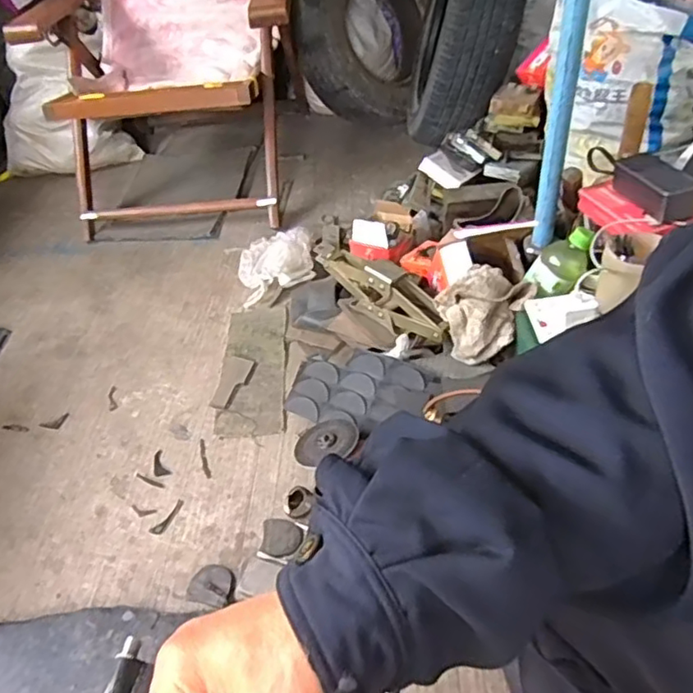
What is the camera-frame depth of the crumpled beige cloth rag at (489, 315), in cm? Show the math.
Opposite edges: (481, 265), (481, 364)
Real size across the line of sight: about 14.8 cm
Apparent size = 364 - 265 = 99 px
Focal length: about 610 px
Depth = focal length * real size / apparent size = 610 * 14.8 / 99 = 91.2 cm
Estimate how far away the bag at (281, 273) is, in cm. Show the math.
Opposite edges: (238, 278), (313, 256)
Real size across the line of sight: about 16.1 cm
Apparent size = sqrt((313 - 238)^2 + (278 - 256)^2) = 78 px
Depth = focal length * real size / apparent size = 610 * 16.1 / 78 = 125.9 cm
